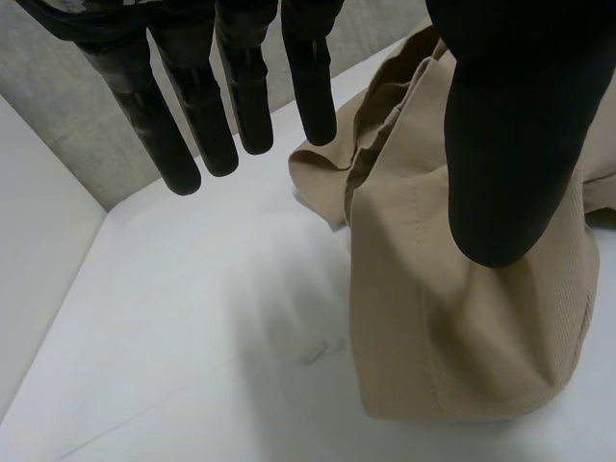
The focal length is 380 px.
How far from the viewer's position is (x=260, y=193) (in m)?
0.403

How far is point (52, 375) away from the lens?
31.8cm

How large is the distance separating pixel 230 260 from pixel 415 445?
21.4 cm

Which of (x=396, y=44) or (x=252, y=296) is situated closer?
(x=252, y=296)

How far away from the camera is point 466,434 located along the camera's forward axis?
140 millimetres

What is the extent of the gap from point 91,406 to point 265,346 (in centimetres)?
13.9

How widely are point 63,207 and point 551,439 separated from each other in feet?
2.091

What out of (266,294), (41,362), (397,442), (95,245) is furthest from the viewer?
(95,245)

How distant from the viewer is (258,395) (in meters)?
0.195

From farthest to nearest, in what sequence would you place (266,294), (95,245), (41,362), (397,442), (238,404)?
(95,245) > (41,362) > (266,294) > (238,404) > (397,442)

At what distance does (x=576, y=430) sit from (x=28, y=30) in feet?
2.502

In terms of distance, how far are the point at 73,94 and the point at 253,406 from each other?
0.631m

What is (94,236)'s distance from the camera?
23.51 inches

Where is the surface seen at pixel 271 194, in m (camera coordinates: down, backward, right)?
(-0.040, -0.387, -0.038)

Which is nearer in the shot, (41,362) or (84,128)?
(41,362)

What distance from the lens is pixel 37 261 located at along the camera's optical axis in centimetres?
44.7

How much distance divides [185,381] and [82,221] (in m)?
0.468

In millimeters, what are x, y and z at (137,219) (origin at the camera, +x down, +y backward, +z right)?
(-21, -552, -252)

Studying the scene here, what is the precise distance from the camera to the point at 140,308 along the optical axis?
33.2 centimetres

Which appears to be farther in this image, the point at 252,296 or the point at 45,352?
the point at 45,352

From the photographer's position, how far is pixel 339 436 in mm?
159

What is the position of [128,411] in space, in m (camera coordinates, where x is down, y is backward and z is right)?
(0.111, -0.234, -0.113)

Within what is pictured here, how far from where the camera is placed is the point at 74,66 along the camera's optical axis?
0.592 m
